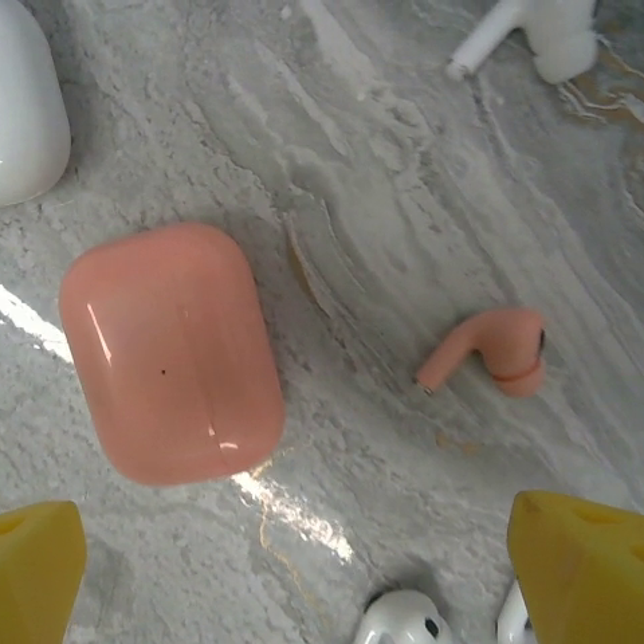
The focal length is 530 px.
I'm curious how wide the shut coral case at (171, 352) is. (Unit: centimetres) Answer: That'd be about 4.4 centimetres.
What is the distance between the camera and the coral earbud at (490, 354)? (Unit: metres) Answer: It's about 0.125 metres away.
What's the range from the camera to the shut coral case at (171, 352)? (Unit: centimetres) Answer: About 11.6 centimetres from the camera.
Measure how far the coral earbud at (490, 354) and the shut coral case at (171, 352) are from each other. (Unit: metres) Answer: I'd say 0.075 metres.
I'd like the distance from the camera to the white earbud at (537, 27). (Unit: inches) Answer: 4.4 inches.
